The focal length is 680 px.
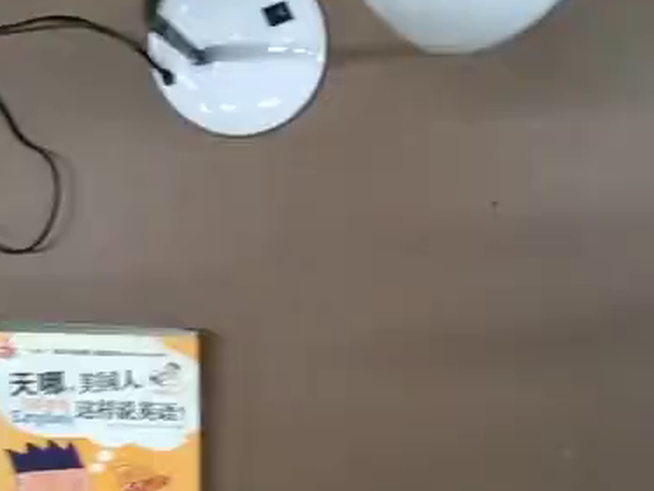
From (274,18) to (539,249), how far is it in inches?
11.23

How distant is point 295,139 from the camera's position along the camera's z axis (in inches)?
22.34

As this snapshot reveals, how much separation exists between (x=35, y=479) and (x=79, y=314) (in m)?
0.14

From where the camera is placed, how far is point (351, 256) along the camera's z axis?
1.877ft

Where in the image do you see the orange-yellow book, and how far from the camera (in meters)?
[92, 463], 0.550 meters

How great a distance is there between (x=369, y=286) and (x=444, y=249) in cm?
6.9

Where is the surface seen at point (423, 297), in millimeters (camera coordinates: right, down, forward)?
(80, 44, 575)

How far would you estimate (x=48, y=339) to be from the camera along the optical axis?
1.786 ft

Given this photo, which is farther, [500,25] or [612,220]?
[612,220]

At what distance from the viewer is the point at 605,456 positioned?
58.4 centimetres

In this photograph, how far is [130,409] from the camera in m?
0.55

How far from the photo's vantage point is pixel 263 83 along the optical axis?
55.5 cm

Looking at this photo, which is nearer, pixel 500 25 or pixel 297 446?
pixel 500 25

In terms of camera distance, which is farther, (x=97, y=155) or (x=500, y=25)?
(x=97, y=155)

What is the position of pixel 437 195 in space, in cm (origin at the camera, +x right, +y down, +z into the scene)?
(9.0, -4.0, 57.1)

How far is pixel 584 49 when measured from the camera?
568 mm

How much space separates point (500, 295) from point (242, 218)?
0.738 ft

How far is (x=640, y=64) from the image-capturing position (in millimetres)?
570
